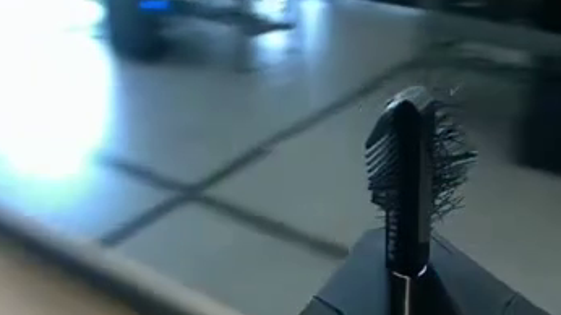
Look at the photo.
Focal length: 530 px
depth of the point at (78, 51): 3.64 metres
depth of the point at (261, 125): 2.71 metres
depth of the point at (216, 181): 2.23 metres
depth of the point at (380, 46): 3.97 metres
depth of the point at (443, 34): 2.79 metres
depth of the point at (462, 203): 2.08 metres
